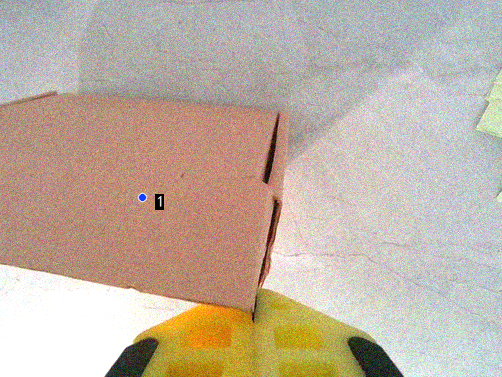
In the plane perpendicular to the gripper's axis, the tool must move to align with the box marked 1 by 3 cm left and 3 cm up.
